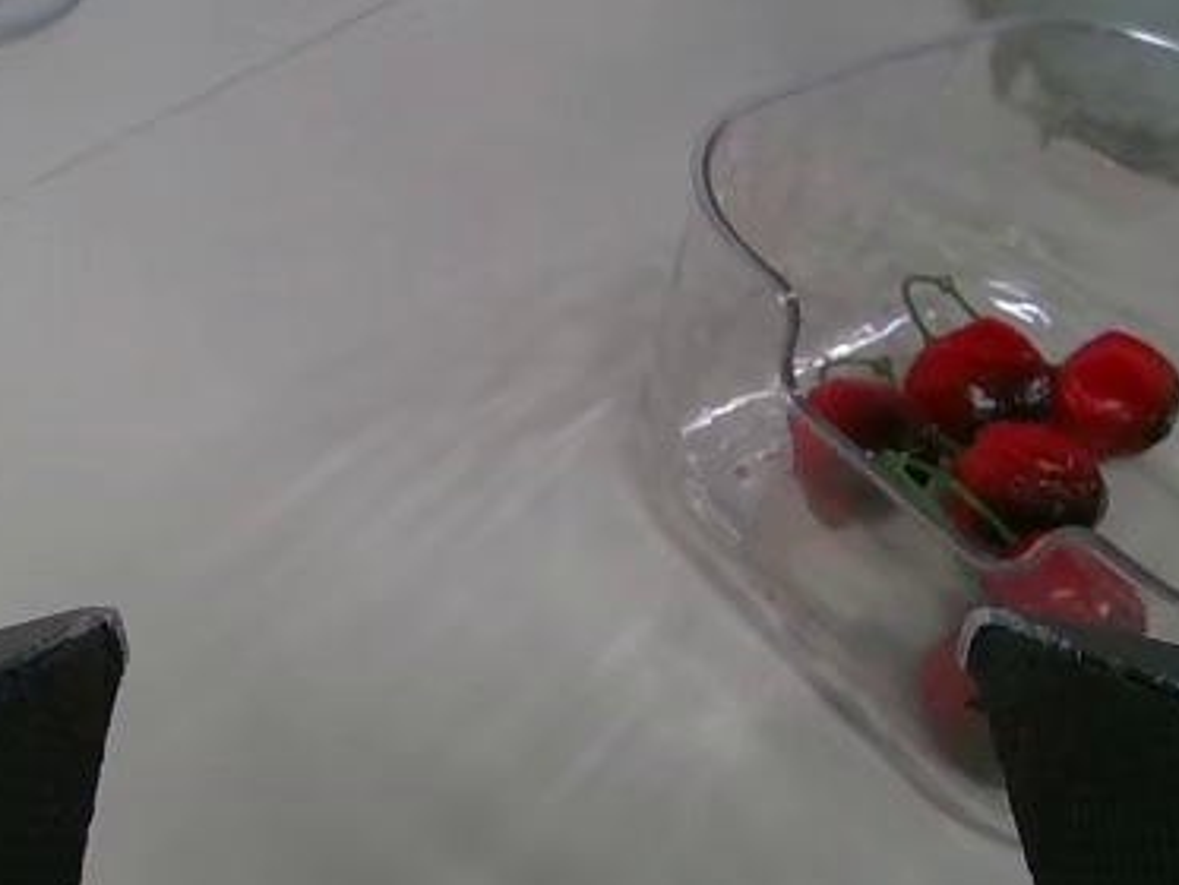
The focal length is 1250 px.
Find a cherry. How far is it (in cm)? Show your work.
Location: (1117, 393)
Opposite edges: (1068, 361), (1168, 428)
Size in the image = sqrt((1168 - 1068)^2 + (428 - 361)^2) = 120 px
Actual size: about 2.7 cm
Distance = focal length * actual size / size in the image = 1250 * 2.7 / 120 = 28.1 cm
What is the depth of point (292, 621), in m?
0.240
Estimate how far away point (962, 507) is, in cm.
27.0
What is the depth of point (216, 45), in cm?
37.0
